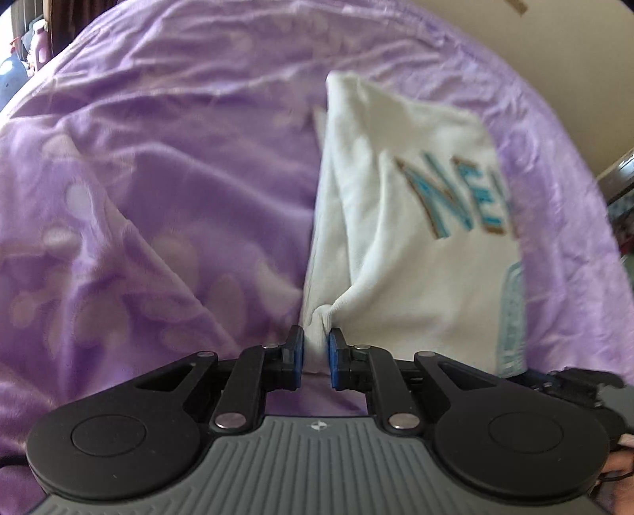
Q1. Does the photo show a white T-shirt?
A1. Yes

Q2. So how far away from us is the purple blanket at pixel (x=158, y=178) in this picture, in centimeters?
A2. 13.9

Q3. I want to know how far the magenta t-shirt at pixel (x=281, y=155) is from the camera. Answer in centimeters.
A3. Can't see any magenta t-shirt

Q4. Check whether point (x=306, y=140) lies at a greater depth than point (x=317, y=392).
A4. Yes

